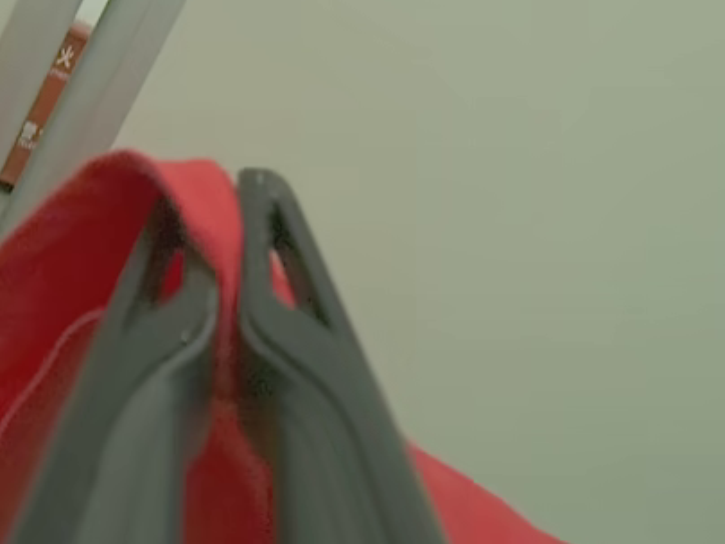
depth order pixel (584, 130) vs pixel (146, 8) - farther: pixel (584, 130)
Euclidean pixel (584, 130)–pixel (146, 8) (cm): 32.7
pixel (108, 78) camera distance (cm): 45.7
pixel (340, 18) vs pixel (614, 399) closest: pixel (340, 18)
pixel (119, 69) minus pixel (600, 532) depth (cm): -34.9
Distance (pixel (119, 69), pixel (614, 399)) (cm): 48.5
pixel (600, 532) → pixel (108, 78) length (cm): 57.4
